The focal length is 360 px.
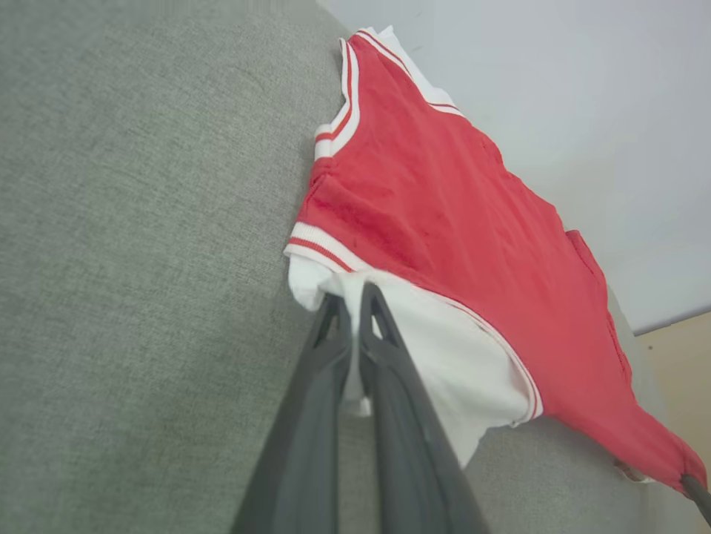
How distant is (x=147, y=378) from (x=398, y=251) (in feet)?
0.430

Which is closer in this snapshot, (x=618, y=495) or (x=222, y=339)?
(x=222, y=339)

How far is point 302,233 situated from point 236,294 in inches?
1.69

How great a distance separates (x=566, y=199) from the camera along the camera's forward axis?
2.720 ft

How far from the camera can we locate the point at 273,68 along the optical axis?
0.211m

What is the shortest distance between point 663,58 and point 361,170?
0.701 meters

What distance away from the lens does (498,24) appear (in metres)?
0.543

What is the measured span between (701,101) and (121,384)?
95.2 centimetres

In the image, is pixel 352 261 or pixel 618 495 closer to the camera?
pixel 352 261

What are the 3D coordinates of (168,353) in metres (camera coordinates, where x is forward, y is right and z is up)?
(0.117, -0.062, -0.029)

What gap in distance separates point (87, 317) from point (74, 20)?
130 mm

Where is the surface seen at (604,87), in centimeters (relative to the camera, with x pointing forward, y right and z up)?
(62.5, 43.5, 31.4)

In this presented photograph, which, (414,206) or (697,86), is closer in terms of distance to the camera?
(414,206)

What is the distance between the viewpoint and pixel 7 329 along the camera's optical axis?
0.305 feet

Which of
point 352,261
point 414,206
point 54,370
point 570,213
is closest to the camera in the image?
point 54,370

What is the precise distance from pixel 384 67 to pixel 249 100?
162 millimetres

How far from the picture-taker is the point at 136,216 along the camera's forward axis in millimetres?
125

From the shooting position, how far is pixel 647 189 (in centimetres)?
81.3

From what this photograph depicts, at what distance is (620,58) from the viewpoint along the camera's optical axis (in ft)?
1.931

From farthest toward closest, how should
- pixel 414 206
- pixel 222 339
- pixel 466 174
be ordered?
pixel 466 174 > pixel 414 206 > pixel 222 339

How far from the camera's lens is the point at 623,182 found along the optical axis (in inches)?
31.38

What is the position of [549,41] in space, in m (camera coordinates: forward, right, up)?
(0.563, 0.307, 0.358)

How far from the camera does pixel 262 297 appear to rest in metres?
0.145
